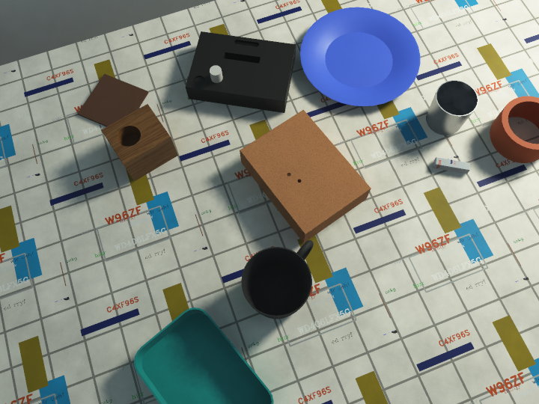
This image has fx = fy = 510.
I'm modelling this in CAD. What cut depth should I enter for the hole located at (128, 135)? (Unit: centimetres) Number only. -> 3.1
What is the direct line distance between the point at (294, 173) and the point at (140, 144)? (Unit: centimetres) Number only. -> 23.8
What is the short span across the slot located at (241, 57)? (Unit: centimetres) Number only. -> 1.3
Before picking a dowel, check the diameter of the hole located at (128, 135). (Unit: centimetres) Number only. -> 3.6
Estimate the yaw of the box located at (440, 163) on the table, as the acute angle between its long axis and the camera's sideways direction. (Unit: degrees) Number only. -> 11
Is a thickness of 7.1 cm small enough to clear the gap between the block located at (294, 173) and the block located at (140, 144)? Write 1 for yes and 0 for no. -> 1
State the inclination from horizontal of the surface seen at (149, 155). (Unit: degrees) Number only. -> 90
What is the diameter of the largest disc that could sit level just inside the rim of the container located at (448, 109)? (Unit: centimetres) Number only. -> 6.3
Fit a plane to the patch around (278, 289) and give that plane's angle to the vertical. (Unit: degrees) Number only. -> 90
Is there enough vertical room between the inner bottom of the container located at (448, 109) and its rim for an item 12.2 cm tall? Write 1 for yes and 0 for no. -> 0
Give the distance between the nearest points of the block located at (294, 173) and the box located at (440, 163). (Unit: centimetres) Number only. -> 12.3
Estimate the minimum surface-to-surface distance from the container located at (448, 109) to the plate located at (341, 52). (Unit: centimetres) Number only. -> 4.6
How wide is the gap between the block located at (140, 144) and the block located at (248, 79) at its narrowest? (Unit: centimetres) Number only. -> 7.1
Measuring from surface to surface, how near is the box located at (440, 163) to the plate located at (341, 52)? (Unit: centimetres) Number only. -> 12.1
